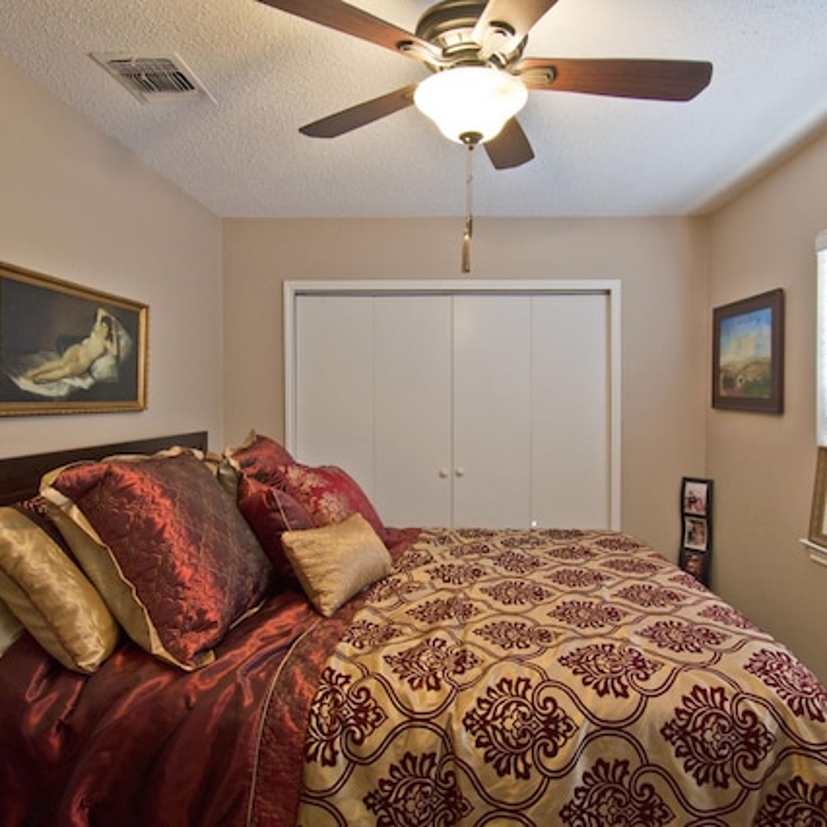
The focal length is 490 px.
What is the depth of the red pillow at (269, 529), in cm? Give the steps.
Edge pixels: (238, 482), (296, 580)
Real span ≈ 37.3 cm
Span in pixels = √((296 − 238)² + (580 − 482)²) = 114 px
Distance from the camera = focal length × real span / span in pixels = 490 × 37.3 / 114 = 160.3 cm
